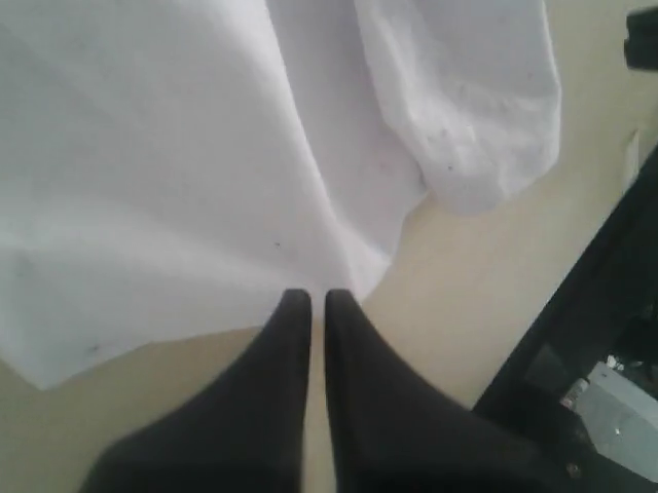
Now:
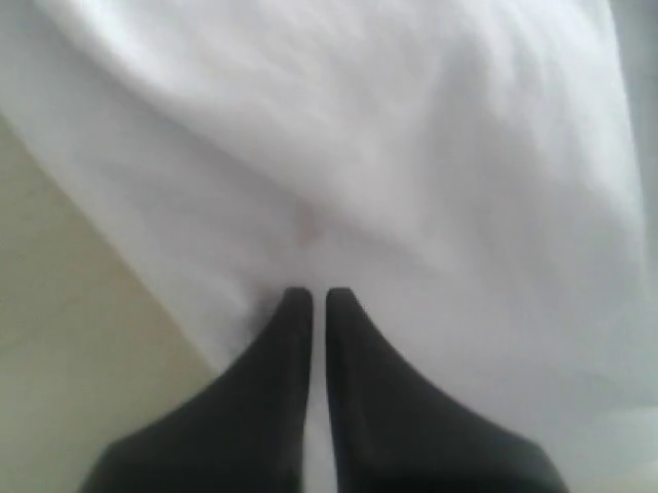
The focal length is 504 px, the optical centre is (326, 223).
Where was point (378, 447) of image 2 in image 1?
on the gripper
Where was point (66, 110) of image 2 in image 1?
out of view
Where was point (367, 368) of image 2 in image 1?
on the gripper
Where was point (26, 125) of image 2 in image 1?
out of view
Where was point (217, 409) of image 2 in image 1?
on the gripper
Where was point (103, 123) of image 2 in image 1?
out of view
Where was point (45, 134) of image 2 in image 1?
out of view
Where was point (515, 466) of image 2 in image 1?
on the gripper
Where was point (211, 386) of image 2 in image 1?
on the gripper
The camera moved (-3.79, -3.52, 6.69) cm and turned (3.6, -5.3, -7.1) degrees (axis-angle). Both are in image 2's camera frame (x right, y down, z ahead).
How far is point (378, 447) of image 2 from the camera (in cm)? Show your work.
Match in image 1: it moves with the camera, so can't triangulate
Depth ≈ 5.6 cm
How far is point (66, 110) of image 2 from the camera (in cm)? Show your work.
Match in image 1: out of view, so can't triangulate
Depth ≈ 10.5 cm
